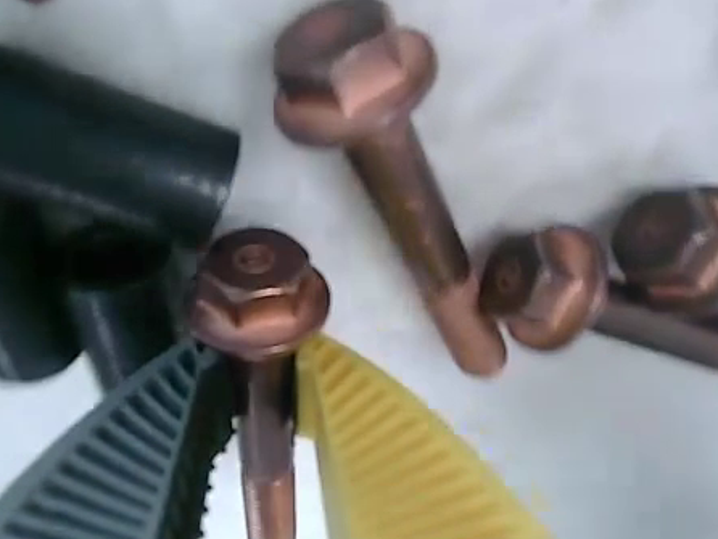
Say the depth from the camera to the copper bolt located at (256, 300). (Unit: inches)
3.9
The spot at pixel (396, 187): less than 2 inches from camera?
no
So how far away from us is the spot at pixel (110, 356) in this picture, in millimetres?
115
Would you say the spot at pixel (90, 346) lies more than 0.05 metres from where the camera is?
yes
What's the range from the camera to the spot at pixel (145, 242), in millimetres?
115
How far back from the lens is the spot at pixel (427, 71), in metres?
0.092
